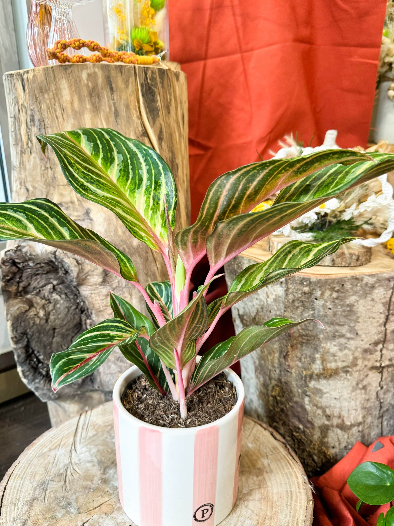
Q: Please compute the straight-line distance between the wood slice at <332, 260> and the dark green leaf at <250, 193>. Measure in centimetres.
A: 31.3 cm.
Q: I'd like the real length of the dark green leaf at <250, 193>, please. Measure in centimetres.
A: 18.3 cm.
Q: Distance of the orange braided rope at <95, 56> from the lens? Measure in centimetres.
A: 73.9 cm.
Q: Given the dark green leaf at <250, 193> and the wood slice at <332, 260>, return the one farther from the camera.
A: The wood slice.
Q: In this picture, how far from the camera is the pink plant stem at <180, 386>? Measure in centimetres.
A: 57.5 cm.
